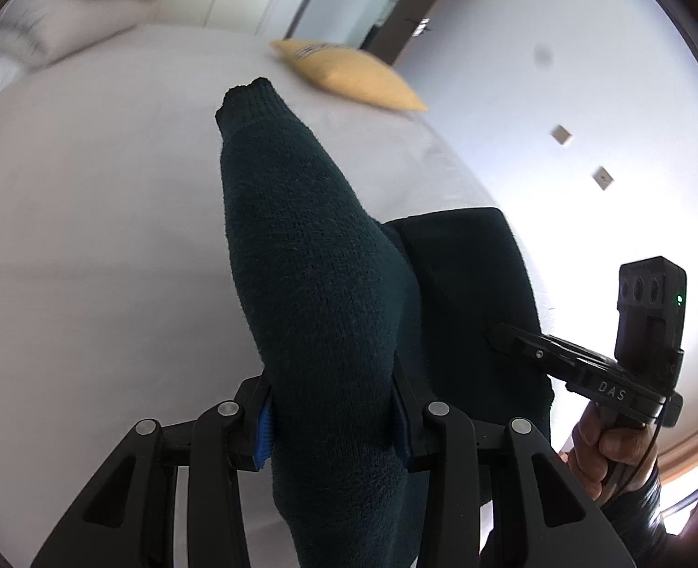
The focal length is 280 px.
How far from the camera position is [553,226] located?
1.254 m

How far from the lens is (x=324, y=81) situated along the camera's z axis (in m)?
0.562

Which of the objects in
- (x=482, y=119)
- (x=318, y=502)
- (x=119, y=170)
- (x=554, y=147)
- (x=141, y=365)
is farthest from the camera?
(x=482, y=119)

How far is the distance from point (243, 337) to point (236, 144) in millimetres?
164

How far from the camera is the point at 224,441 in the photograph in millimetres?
61

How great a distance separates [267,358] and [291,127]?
88mm

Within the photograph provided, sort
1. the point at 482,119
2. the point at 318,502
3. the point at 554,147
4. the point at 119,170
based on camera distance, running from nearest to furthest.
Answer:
the point at 318,502 → the point at 119,170 → the point at 554,147 → the point at 482,119

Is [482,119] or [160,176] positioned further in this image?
[482,119]

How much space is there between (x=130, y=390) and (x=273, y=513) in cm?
13.7

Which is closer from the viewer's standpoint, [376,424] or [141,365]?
[376,424]

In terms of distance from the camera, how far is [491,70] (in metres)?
1.312

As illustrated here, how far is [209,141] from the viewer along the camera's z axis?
1.082 feet

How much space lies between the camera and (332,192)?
0.096 metres

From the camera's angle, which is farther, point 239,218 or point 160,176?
point 160,176

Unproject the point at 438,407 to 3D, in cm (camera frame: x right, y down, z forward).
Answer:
(2.8, 3.8, 7.9)

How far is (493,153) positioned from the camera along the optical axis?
4.849ft

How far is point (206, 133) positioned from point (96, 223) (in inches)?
8.63

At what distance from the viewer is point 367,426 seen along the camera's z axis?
0.278 feet

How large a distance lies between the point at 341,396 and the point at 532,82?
1970 millimetres

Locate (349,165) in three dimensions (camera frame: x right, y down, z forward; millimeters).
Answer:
(2, -202, 456)

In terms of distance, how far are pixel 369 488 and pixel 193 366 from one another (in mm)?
165

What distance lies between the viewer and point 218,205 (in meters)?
0.281

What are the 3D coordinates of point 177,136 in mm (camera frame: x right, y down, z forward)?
(-237, -208, 306)
